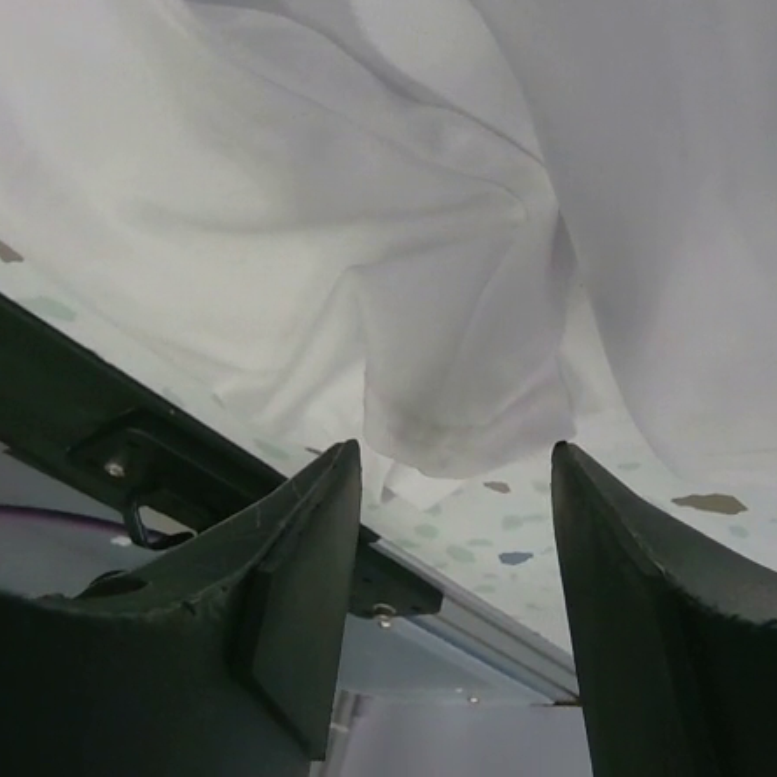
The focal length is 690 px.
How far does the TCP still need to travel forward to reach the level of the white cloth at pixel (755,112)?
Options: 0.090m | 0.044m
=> 0.044m
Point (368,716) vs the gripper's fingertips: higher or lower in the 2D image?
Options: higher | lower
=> lower
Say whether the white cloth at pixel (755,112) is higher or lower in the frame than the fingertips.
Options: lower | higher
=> higher
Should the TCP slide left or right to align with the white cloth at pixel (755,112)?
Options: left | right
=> right
